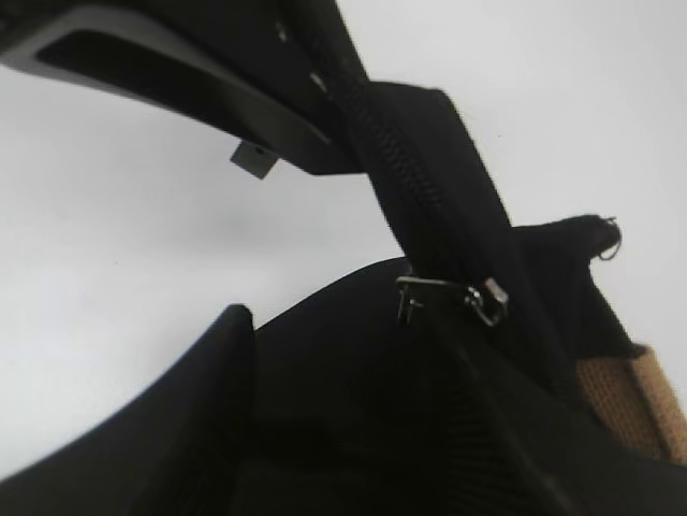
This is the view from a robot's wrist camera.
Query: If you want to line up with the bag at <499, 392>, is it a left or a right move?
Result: I'm going with right.
